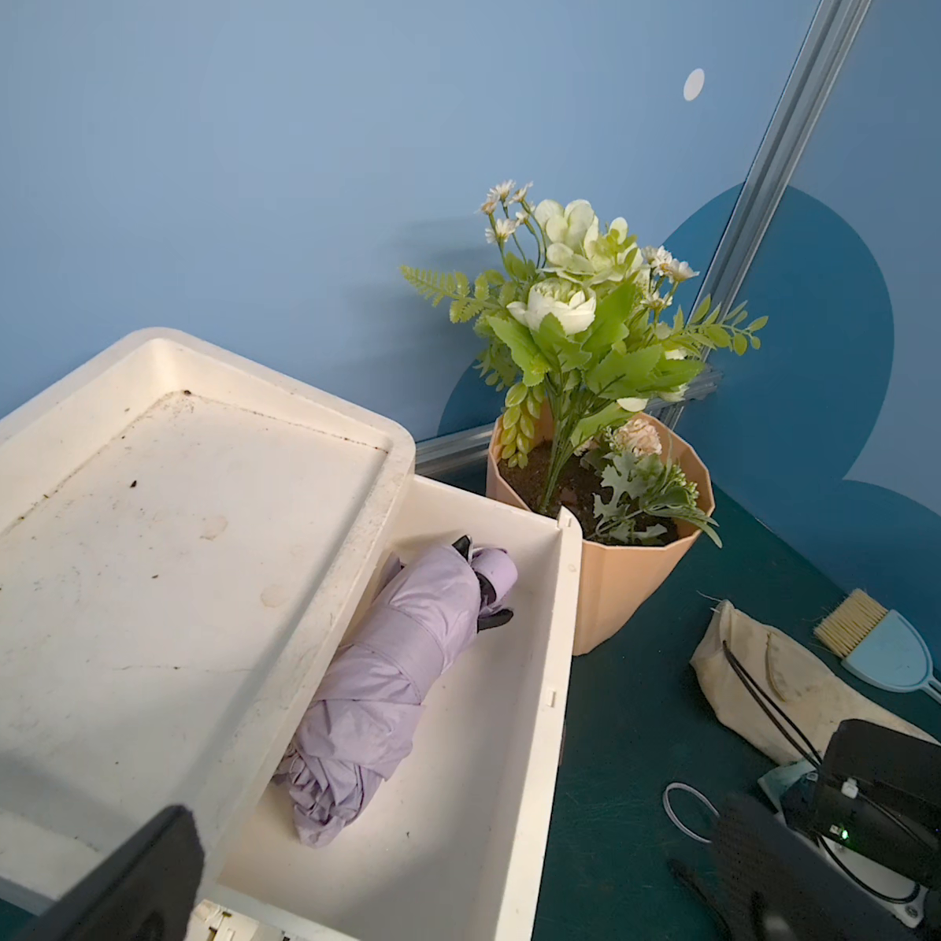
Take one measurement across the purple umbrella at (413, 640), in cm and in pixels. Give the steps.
Actual size ≈ 15.8 cm
Opposite edges: (293, 801), (484, 546)
Size in pixels = √((484 − 293)² + (801 − 546)²) = 319 px
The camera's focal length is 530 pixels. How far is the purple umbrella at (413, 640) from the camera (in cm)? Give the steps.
Distance from the camera = focal length × actual size ÷ size in pixels = 530 × 15.8 ÷ 319 = 26.3 cm
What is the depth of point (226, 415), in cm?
33.9
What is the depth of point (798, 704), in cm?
51.5
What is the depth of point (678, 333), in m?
0.390
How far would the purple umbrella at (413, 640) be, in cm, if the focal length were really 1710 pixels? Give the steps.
Distance from the camera = focal length × actual size ÷ size in pixels = 1710 × 15.8 ÷ 319 = 84.7 cm
